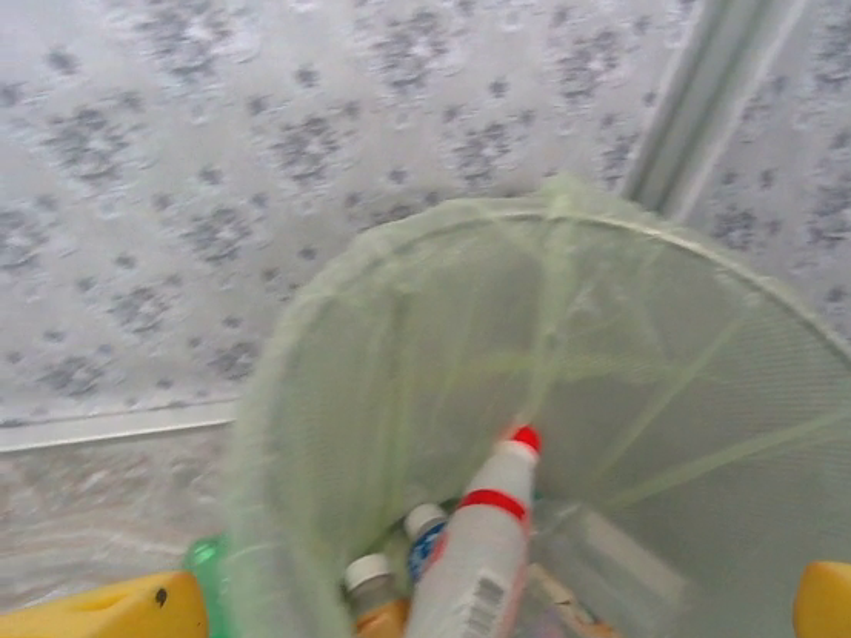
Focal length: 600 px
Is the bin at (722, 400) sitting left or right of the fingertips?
It's right for the bin.
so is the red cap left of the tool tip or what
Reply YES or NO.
NO
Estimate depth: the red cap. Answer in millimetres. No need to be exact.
Depth: 391 millimeters.
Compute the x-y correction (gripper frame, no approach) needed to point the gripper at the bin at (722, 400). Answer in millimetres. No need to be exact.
Move 123 millimeters to the right and 82 millimeters down.
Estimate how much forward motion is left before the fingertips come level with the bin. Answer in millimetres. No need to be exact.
Approximately 217 millimeters.
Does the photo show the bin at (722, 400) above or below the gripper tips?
The bin at (722, 400) appears above the gripper tips in the photo.
